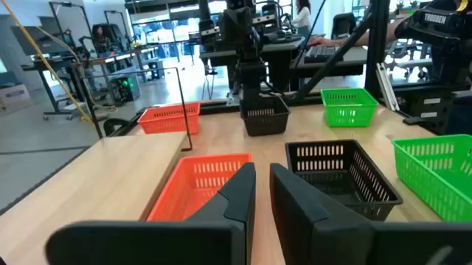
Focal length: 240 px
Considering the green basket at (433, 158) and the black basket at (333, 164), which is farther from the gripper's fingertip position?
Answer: the green basket
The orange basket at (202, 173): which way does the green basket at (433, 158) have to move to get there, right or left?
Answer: left
